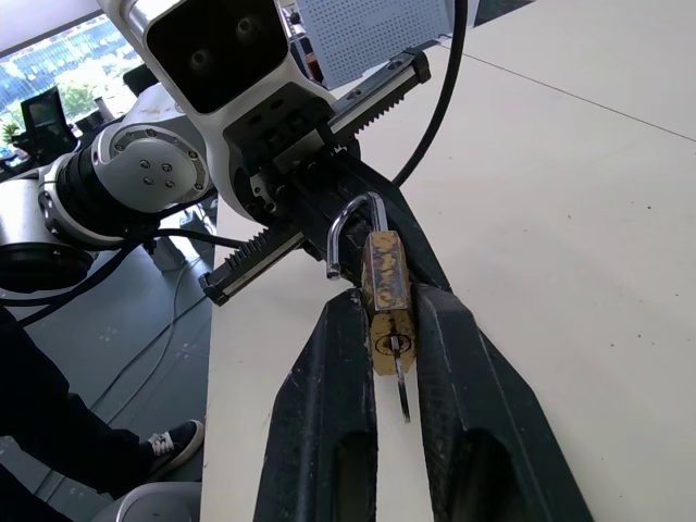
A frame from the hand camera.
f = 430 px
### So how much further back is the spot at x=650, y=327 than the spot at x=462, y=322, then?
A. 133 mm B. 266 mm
A

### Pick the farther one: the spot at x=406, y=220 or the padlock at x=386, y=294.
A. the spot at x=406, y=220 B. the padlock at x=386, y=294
A

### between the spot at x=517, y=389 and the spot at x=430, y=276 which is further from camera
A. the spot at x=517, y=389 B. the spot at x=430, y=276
B

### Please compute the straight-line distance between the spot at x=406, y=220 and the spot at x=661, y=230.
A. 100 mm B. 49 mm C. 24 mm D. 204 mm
D

